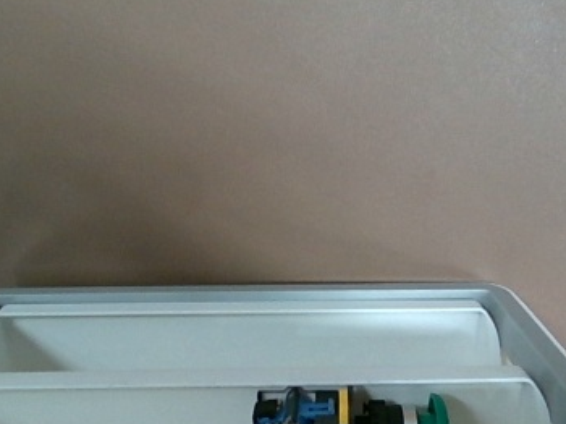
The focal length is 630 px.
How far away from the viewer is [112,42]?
0.30 m

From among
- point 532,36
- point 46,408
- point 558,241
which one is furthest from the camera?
point 558,241

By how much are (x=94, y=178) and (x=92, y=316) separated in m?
0.07

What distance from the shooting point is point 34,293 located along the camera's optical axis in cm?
32.8

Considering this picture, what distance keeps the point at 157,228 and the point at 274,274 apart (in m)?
0.07

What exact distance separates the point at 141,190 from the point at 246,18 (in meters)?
0.10

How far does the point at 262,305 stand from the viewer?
1.057 feet

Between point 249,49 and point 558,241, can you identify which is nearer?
point 249,49

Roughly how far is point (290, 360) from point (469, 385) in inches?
3.91

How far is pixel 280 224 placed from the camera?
0.33 m

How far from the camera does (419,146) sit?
12.36 inches

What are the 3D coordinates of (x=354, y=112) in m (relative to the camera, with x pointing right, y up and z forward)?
(0.035, 0.048, 0.310)

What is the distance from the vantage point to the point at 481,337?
0.31 m

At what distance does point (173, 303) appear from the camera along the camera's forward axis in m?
0.33

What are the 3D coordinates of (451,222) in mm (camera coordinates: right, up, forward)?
(88, -6, 325)

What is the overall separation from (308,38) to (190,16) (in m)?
0.06

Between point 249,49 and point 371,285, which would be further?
point 371,285

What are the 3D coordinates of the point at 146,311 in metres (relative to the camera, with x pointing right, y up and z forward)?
(-0.069, -0.051, 0.317)

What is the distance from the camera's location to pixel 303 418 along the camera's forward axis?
23.7 centimetres

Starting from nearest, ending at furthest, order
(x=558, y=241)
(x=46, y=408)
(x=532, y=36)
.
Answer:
(x=46, y=408), (x=532, y=36), (x=558, y=241)

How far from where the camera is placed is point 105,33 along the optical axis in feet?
0.99

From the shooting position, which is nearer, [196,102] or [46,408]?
[46,408]

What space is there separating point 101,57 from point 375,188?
0.15 meters
